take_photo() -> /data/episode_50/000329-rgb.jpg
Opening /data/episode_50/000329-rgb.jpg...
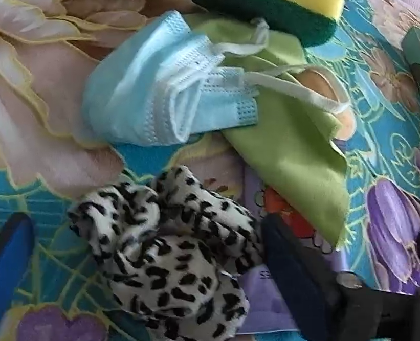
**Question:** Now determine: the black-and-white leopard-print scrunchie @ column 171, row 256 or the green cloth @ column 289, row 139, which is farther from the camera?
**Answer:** the green cloth

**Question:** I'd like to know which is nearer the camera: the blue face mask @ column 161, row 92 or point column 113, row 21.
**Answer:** the blue face mask @ column 161, row 92

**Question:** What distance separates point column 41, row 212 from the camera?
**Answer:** ~13 cm

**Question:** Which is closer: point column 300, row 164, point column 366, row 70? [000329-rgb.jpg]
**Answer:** point column 300, row 164

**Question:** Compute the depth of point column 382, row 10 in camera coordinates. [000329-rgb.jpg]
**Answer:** ~33 cm

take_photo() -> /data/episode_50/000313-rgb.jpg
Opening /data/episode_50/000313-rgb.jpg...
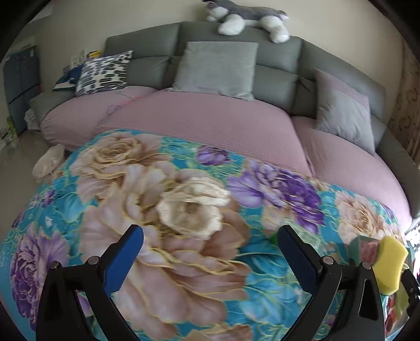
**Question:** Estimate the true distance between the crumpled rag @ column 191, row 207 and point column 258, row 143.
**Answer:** ~28 cm

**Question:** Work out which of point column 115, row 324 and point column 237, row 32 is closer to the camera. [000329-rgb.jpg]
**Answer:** point column 115, row 324

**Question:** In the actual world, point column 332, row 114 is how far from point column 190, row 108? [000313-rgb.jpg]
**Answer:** ~62 cm

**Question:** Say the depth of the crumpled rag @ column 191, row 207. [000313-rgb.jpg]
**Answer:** ~22 cm

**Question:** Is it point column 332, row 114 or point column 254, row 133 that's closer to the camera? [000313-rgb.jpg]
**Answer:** point column 254, row 133

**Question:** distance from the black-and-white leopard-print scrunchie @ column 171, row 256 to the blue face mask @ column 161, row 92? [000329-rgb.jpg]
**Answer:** ~7 cm

